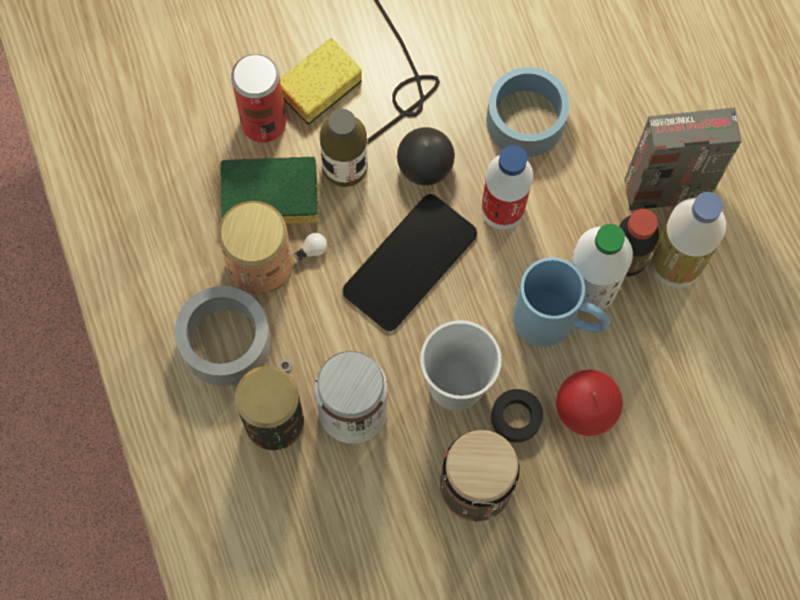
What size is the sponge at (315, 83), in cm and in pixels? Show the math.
Actual size ≈ 9.1 cm
Endpoints: (289, 105), (349, 56)
Size in pixels = √((349 − 289)² + (105 − 56)²) = 77 px
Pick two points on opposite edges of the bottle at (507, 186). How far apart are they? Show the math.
Actual size ≈ 4.9 cm
Endpoints: (485, 182), (529, 191)
Size in pixels = √((529 − 485)² + (191 − 182)²) = 45 px
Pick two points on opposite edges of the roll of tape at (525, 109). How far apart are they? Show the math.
Actual size ≈ 9.0 cm
Endpoints: (489, 100), (565, 121)
Size in pixels = √((565 − 489)² + (121 − 100)²) = 79 px
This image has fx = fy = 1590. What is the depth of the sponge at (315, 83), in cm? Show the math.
Depth = focal length × actual size ÷ size in pixels = 1590 × 9.1 ÷ 77 = 187.9 cm
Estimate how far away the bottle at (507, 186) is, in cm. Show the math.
Depth = focal length × actual size ÷ size in pixels = 1590 × 4.9 ÷ 45 = 173.1 cm
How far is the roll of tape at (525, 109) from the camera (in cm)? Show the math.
Depth = focal length × actual size ÷ size in pixels = 1590 × 9.0 ÷ 79 = 181.1 cm
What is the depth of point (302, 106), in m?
1.834
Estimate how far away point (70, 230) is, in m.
1.823
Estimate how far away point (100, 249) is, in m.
1.817
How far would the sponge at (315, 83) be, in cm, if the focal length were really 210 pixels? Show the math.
Depth = focal length × actual size ÷ size in pixels = 210 × 9.1 ÷ 77 = 24.8 cm
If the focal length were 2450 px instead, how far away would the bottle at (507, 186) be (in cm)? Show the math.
Depth = focal length × actual size ÷ size in pixels = 2450 × 4.9 ÷ 45 = 266.8 cm
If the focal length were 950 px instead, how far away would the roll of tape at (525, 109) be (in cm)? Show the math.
Depth = focal length × actual size ÷ size in pixels = 950 × 9.0 ÷ 79 = 108.2 cm
